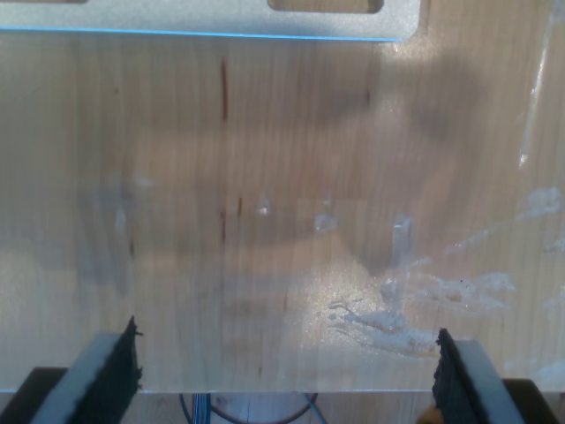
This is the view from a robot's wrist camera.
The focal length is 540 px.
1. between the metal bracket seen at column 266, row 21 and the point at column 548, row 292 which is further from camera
the point at column 548, row 292
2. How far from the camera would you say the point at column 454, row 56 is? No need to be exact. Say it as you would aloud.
fifteen centimetres
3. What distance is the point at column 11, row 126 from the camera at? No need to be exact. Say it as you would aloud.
fifteen centimetres
